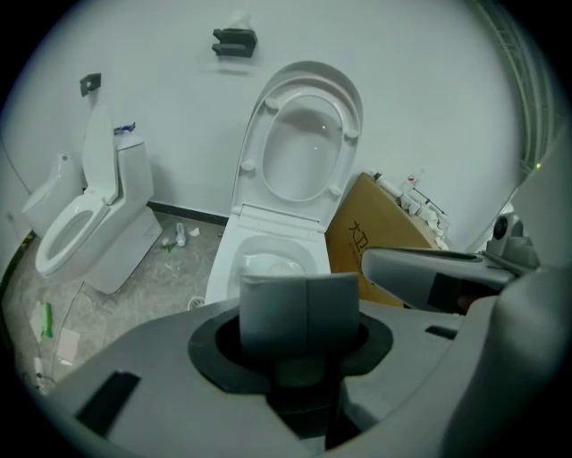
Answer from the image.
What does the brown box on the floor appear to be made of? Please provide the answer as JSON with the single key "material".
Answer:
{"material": "cardboard"}
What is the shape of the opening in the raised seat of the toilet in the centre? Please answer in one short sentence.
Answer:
The opening is oval.
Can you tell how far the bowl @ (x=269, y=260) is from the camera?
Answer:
Maybe 55.9 centimetres.
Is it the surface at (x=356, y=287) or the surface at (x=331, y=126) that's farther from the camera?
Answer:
The surface at (x=331, y=126).
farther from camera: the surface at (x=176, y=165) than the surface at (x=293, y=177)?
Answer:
yes
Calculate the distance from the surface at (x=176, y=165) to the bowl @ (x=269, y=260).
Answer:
About 81.2 centimetres.
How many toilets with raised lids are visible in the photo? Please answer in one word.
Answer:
Two
